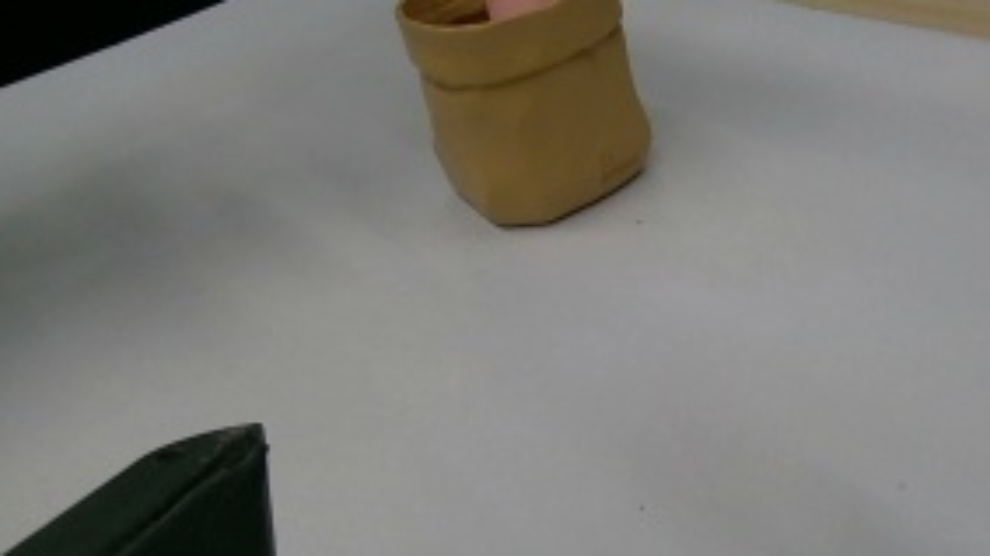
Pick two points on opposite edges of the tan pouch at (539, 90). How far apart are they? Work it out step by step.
Real size ≈ 7.5 cm
Endpoints: (428, 115), (630, 70)
Size in the image = √((630 − 428)² + (115 − 70)²) = 207 px
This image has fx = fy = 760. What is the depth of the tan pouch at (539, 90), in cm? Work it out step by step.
Distance from the camera = focal length × real size ÷ size in the image = 760 × 7.5 ÷ 207 = 27.5 cm
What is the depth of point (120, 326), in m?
0.294
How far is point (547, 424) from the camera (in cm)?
22.1
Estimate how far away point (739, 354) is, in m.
0.228
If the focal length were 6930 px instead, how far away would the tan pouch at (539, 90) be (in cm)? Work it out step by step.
Distance from the camera = focal length × real size ÷ size in the image = 6930 × 7.5 ÷ 207 = 251.1 cm
